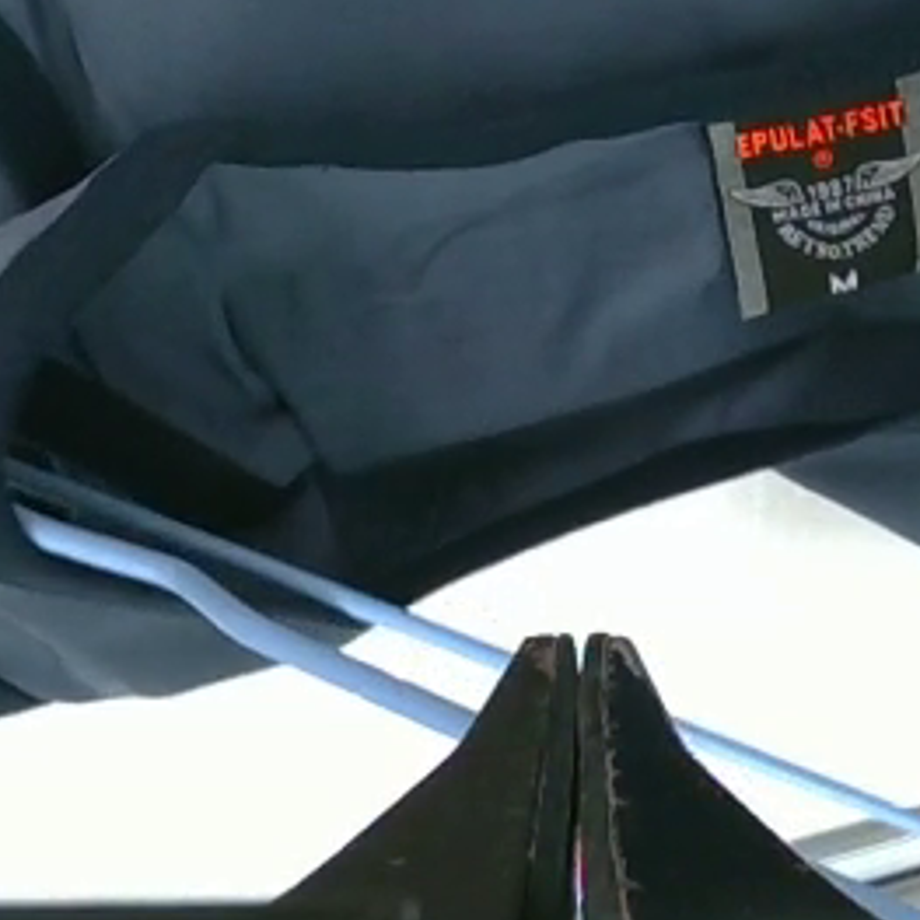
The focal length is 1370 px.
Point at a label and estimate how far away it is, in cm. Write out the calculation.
Position in the image: (827, 215)
Opposite edges: (811, 109), (856, 289)
Size in the image = √((856 - 811)² + (289 - 109)²) = 186 px
Physical size ≈ 3.4 cm
Distance from the camera = focal length · physical size / size in the image = 1370 · 3.4 / 186 = 25.0 cm
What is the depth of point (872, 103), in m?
0.249
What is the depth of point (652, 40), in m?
0.257
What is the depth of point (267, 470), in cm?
26.3
